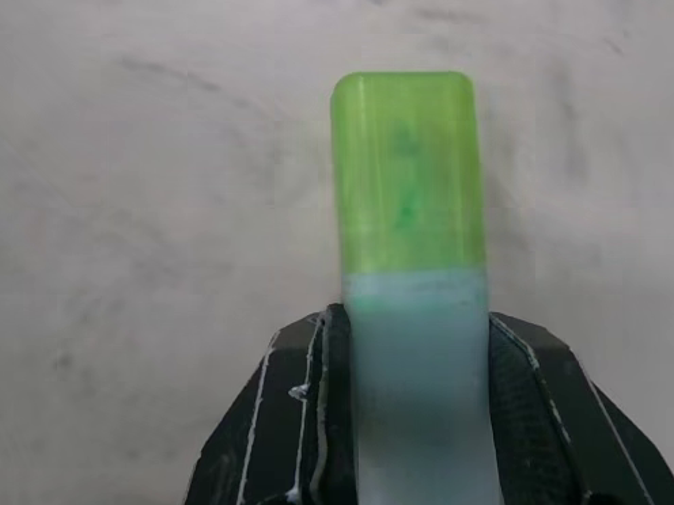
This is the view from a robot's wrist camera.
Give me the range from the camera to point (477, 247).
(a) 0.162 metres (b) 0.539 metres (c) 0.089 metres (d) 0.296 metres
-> (c) 0.089 metres
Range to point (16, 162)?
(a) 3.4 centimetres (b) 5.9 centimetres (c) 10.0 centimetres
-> (c) 10.0 centimetres
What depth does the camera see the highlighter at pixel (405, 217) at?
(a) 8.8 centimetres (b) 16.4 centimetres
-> (a) 8.8 centimetres
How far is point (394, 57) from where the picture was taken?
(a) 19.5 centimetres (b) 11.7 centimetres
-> (b) 11.7 centimetres
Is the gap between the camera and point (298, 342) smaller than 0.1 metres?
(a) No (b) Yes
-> (b) Yes
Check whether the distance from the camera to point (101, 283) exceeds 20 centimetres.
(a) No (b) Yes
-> (a) No
